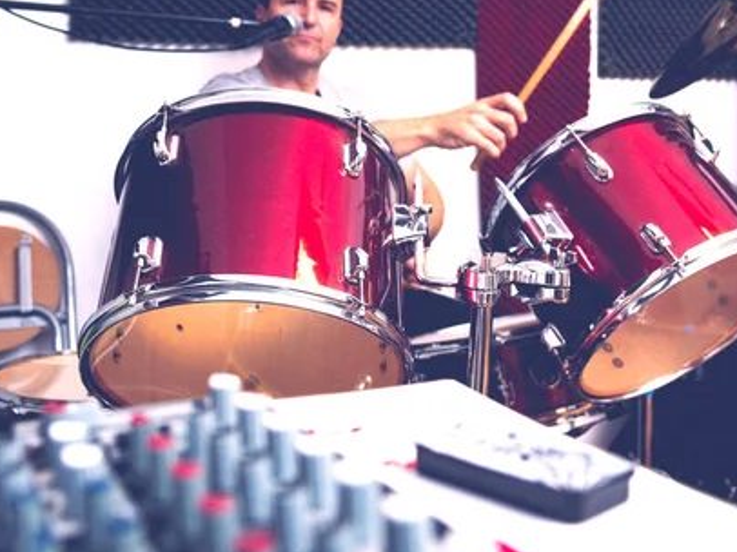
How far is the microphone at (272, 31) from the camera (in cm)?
164.8
